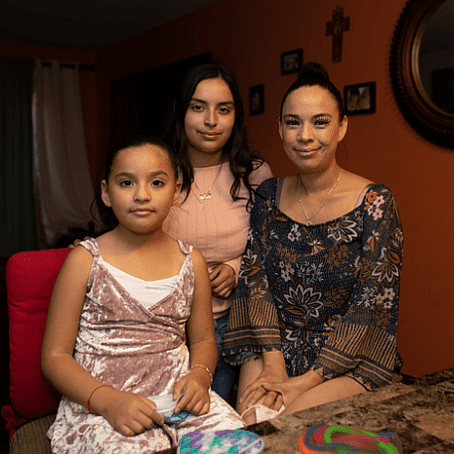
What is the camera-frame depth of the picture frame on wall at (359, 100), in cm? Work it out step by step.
Edges: (359, 83), (359, 114)
Actual span across the view ≈ 20.3 cm
Apparent span = 114 - 83 = 31 px
Focal length ≈ 500 px
Distance from the camera = focal length × actual span / apparent span = 500 × 20.3 / 31 = 327.4 cm
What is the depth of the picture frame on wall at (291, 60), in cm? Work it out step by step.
Edges: (292, 49), (292, 73)
Actual span across the view ≈ 17.9 cm
Apparent span = 73 - 49 = 24 px
Distance from the camera = focal length × actual span / apparent span = 500 × 17.9 / 24 = 372.9 cm
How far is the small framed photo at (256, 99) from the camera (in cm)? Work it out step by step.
Edges: (257, 84), (257, 114)
Actual span across the view ≈ 25.0 cm
Apparent span = 114 - 84 = 30 px
Distance from the camera = focal length × actual span / apparent span = 500 × 25.0 / 30 = 416.7 cm
